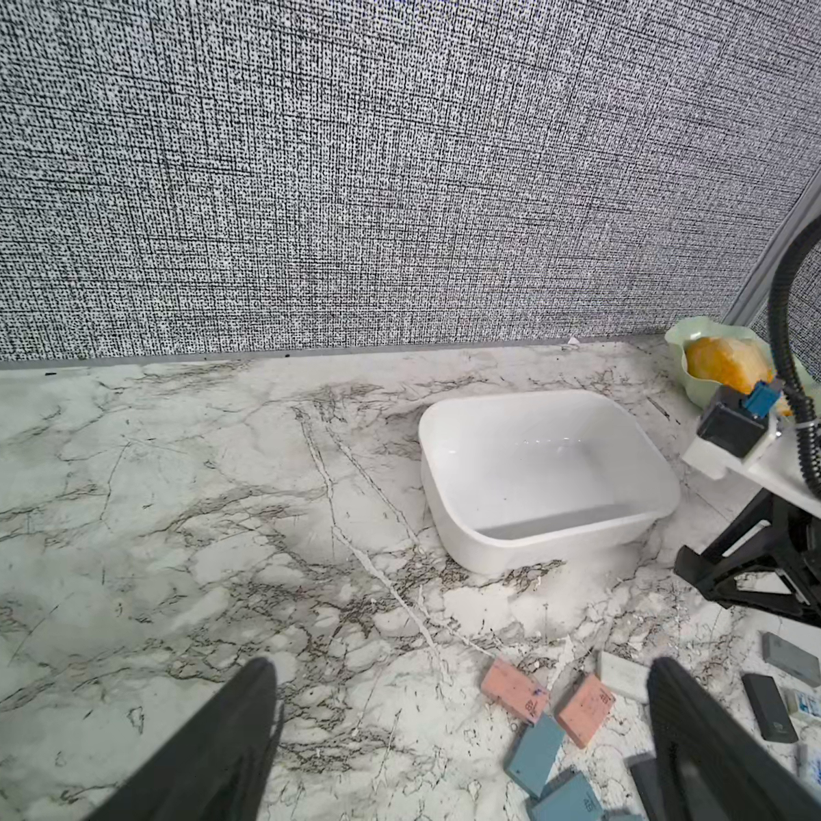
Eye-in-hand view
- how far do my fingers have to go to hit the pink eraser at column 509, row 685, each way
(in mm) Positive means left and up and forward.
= (-41, -227, 155)
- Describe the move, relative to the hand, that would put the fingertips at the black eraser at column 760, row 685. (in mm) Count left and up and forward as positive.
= (-250, -265, 180)
